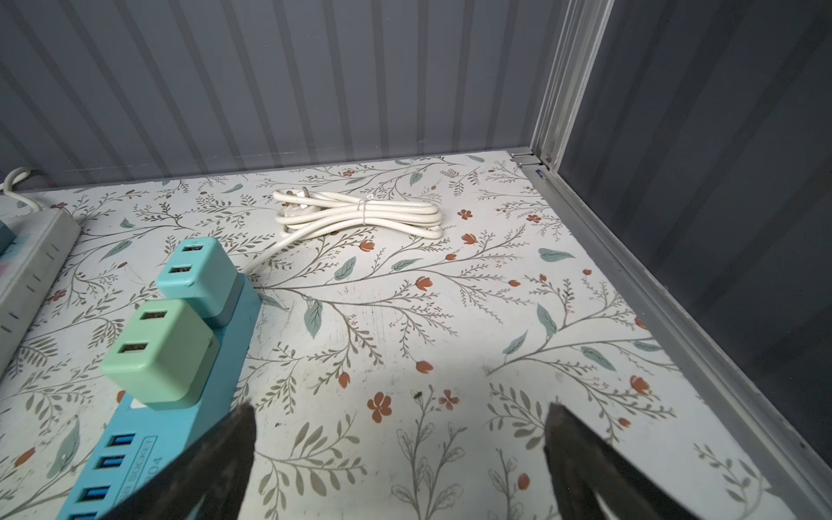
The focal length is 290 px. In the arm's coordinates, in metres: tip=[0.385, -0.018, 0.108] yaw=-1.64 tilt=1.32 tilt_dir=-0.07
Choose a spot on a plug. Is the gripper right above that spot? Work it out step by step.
Plug: at (157, 362)
Where the gripper would land: (400, 497)
Error right in the picture ≈ -0.118 m
Error up in the picture ≈ 0.039 m
Picture right, in the arm's axes = (cos(yaw), sin(yaw)) = (cos(-1.64), sin(-1.64)) = (-0.069, -0.998)
Picture up, in the arm's axes = (-sin(yaw), cos(yaw)) = (0.998, -0.069)
Move = error right × picture right + error up × picture up = -0.118 × (-0.069, -0.998) + 0.039 × (0.998, -0.069) = (0.047, 0.115) m
Target = tip + move = (0.385, -0.018) + (0.047, 0.115) = (0.432, 0.097) m
Length of the move = √(0.047² + 0.115²) = 0.124 m
Lined up (within 0.02 m)? 0.124 ≥ 0.02, so no
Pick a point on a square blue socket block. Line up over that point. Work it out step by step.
Square blue socket block: at (197, 277)
Where the gripper would land: (400, 497)
Error right in the picture ≈ -0.120 m
Error up in the picture ≈ 0.089 m
Picture right, in the arm's axes = (cos(yaw), sin(yaw)) = (cos(-1.64), sin(-1.64)) = (-0.069, -0.998)
Picture up, in the arm's axes = (-sin(yaw), cos(yaw)) = (0.998, -0.069)
Move = error right × picture right + error up × picture up = -0.120 × (-0.069, -0.998) + 0.089 × (0.998, -0.069) = (0.097, 0.114) m
Target = tip + move = (0.385, -0.018) + (0.097, 0.114) = (0.482, 0.096) m
Length of the move = √(0.097² + 0.114²) = 0.150 m
Lined up to begin with (within 0.02 m)? 0.150 ≥ 0.02, so no
